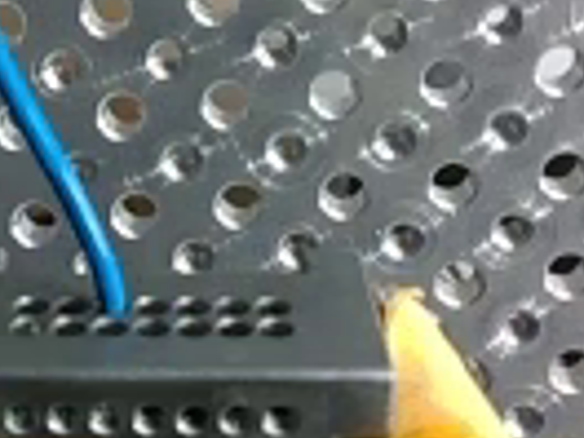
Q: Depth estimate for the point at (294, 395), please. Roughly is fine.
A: Approx. 5 in
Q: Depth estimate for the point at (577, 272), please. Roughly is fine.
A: Approx. 10 in
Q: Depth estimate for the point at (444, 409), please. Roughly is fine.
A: Approx. 5 in
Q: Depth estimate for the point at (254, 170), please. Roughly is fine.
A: Approx. 10 in
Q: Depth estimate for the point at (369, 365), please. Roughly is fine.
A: Approx. 5 in
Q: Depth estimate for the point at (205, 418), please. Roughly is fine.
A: Approx. 5 in
